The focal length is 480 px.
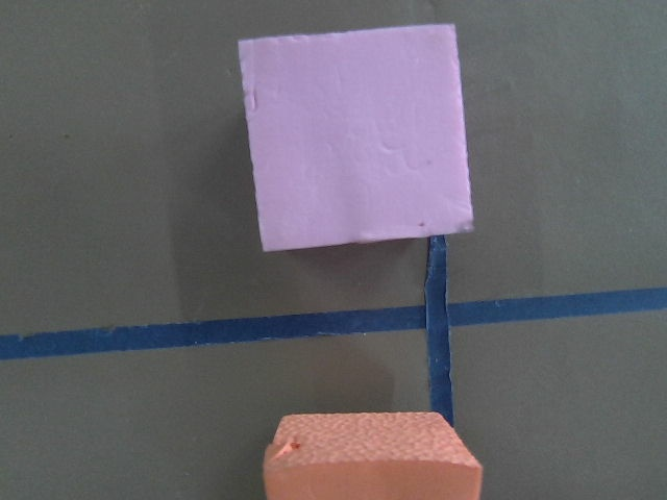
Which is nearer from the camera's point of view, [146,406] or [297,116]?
[297,116]

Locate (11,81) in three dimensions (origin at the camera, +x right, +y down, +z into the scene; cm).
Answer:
(-12.4, -6.6, 18.6)

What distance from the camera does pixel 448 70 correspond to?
13.9 cm

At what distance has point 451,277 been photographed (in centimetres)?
20.3

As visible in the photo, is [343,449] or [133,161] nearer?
[343,449]

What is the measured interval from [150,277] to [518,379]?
159 mm

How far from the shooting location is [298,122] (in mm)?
137

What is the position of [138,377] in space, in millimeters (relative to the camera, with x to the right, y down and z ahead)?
(-79, 51, 195)

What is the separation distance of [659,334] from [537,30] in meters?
0.141

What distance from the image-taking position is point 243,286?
197mm

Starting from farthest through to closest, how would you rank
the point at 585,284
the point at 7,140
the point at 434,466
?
the point at 585,284, the point at 7,140, the point at 434,466

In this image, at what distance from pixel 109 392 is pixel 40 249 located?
0.063 metres

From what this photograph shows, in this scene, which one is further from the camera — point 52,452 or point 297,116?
point 52,452

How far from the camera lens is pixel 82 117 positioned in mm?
189

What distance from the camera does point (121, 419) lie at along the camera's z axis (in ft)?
0.640

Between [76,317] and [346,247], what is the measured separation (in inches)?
4.38

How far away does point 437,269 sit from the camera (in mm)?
202

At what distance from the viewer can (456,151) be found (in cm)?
14.0

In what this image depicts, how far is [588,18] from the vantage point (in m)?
0.202

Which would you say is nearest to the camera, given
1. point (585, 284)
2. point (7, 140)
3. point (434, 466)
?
point (434, 466)

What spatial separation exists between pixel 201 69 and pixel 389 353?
0.138 metres

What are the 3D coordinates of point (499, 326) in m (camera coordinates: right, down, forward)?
(0.070, 0.032, 0.205)

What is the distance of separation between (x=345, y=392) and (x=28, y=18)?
193 millimetres
